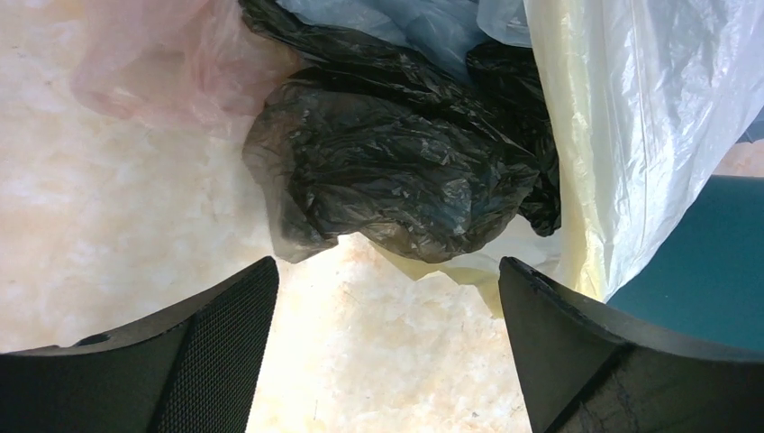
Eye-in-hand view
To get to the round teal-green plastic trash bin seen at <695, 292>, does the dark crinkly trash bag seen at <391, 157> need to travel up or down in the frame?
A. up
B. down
B
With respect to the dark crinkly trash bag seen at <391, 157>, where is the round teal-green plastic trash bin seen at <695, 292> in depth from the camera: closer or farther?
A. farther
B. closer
A
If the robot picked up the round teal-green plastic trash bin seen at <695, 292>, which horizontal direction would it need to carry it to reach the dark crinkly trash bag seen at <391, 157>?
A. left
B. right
A
